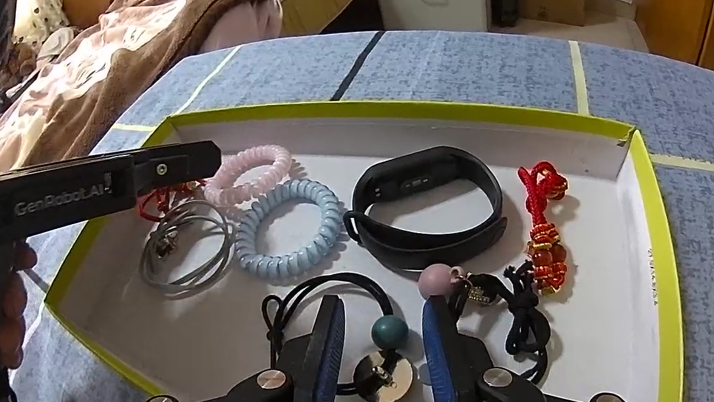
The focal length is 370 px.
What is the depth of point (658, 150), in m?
0.161
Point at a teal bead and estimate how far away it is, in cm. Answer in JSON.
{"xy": [391, 333], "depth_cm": 12.4}
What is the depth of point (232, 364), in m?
0.139
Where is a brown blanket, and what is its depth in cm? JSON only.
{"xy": [155, 23], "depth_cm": 83.1}
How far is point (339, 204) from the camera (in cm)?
17.9
